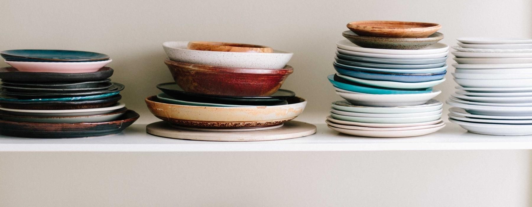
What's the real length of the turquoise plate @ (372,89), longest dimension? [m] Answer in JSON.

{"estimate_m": 0.19}

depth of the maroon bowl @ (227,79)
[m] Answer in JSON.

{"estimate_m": 1.40}

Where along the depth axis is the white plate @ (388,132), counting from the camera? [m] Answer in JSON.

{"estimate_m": 1.43}

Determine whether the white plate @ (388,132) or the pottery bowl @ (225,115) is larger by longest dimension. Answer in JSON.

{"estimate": "pottery bowl"}

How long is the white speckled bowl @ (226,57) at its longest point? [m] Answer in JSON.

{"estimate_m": 0.23}

